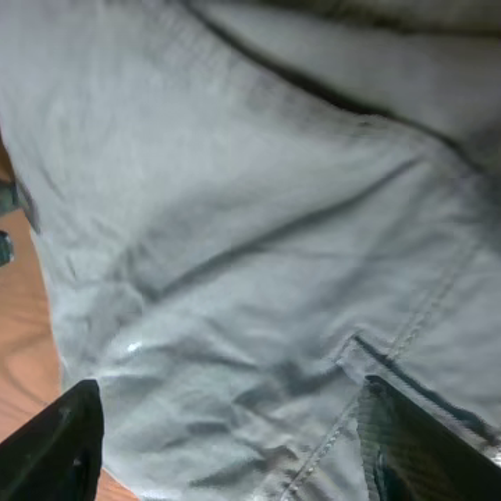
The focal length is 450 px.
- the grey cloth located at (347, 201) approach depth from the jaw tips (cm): 8.1
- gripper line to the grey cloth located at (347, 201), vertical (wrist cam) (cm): 2.0 up
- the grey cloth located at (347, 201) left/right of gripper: right
